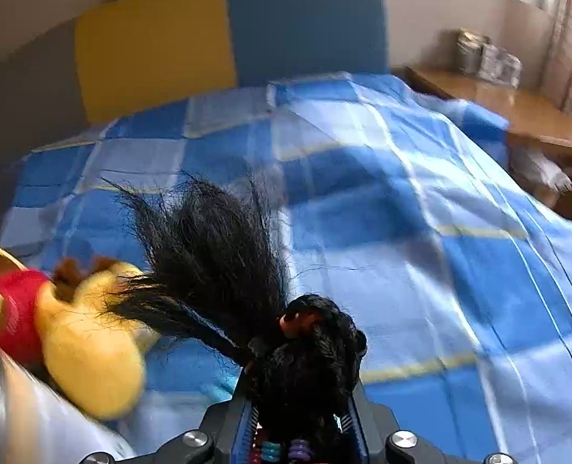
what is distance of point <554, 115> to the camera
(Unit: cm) That's 75.9 centimetres.
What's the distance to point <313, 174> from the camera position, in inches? Approximately 16.8 inches.
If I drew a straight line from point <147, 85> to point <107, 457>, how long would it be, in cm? It's about 76.5 centimetres.
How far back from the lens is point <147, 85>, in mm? Roughly 654 millimetres from the viewpoint.
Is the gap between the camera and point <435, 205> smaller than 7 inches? No.
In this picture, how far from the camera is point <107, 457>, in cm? 5.7 centimetres or so.
